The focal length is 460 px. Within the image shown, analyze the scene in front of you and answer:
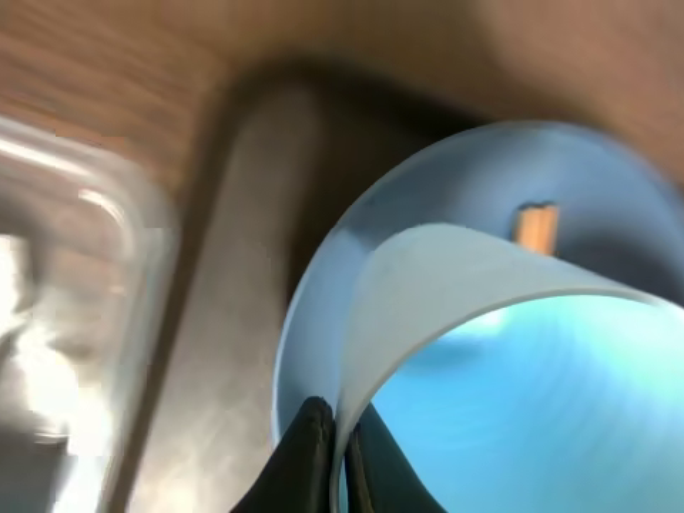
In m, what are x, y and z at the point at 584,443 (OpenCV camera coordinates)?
(0.065, 0.050, 0.123)

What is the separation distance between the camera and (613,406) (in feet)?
0.397

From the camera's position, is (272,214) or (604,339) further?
(272,214)

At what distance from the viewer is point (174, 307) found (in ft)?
0.644

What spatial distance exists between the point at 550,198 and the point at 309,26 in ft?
0.428

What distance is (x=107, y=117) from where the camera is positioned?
182 millimetres

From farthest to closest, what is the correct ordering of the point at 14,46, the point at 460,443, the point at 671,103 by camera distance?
the point at 671,103 → the point at 14,46 → the point at 460,443

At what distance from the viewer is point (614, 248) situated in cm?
21.8

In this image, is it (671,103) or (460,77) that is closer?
(460,77)

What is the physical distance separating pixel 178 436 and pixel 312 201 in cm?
12.1

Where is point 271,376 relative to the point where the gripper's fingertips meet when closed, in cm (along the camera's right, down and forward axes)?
(-3.0, 2.1, 11.7)

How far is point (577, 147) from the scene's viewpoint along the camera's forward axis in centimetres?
18.5

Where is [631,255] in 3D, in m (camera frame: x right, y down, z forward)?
(0.135, 0.000, 0.217)

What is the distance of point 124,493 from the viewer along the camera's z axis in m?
0.198

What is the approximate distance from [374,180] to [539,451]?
130mm

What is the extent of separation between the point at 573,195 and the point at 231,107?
15.4 centimetres

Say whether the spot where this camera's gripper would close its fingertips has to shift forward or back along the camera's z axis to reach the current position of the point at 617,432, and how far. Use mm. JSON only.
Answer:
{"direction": "forward", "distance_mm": 23}

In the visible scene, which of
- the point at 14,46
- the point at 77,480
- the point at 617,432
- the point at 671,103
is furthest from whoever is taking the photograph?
the point at 671,103

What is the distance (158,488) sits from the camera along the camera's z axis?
0.205 m

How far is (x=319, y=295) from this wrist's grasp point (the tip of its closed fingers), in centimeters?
7.6

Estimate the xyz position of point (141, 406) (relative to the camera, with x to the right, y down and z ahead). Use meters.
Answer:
(-0.085, 0.064, 0.194)

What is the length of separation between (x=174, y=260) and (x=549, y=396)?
0.490ft

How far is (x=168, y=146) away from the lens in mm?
189

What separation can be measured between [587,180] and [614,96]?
0.078m

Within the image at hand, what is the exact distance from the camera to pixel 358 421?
3.10 inches

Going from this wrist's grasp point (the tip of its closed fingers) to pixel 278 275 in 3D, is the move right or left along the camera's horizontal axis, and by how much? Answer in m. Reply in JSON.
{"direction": "left", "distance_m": 0.026}

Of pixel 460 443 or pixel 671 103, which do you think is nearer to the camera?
pixel 460 443
